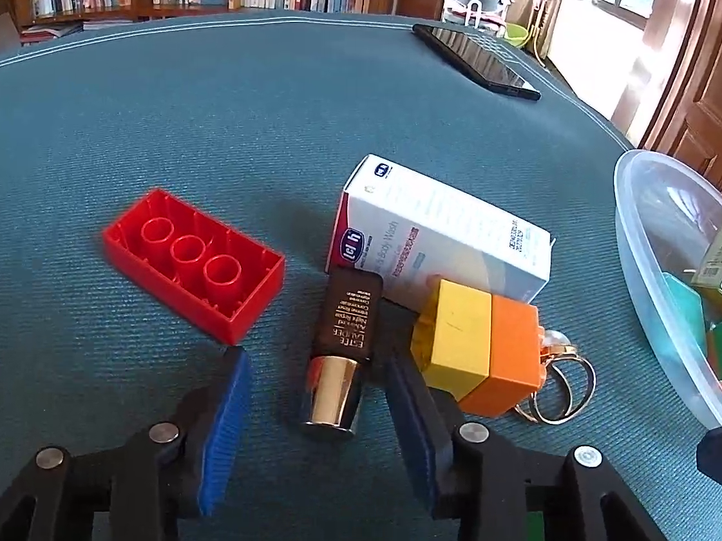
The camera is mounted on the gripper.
Can the hand, opened 4 centimetres, get around the brown serum bottle located at (x=347, y=324)? Answer yes or no.
Answer: Yes.
Estimate the distance from the camera to the white carton located at (x=408, y=228). Roughly is fine.
Answer: 12 centimetres.
dist the brown serum bottle located at (x=347, y=324) to the phone located at (x=455, y=45)? Roughly is fine.
Answer: 37 centimetres.
